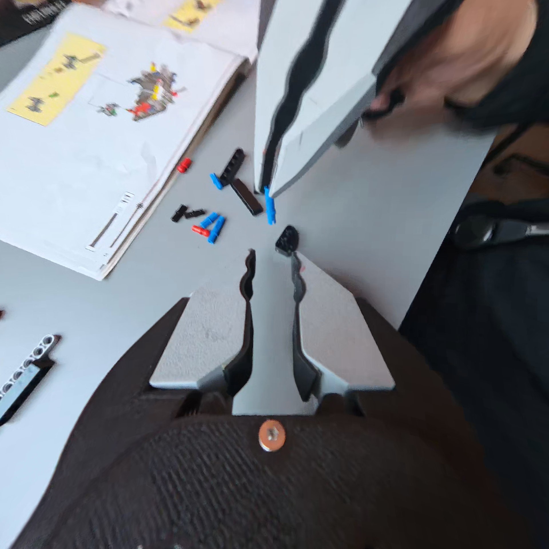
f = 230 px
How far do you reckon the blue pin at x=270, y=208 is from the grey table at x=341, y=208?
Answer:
Around 9.4 cm.
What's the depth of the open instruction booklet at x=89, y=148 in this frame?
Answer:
Around 20.5 cm.
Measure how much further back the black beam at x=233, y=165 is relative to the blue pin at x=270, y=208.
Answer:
Around 7.3 cm.
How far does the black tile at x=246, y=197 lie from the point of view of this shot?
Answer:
Around 19.2 cm.
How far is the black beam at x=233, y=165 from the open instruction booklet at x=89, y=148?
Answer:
Around 12.9 cm.
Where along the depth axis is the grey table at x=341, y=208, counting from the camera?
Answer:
Around 20.1 cm.
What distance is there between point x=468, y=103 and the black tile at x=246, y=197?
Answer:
Around 19.6 cm.
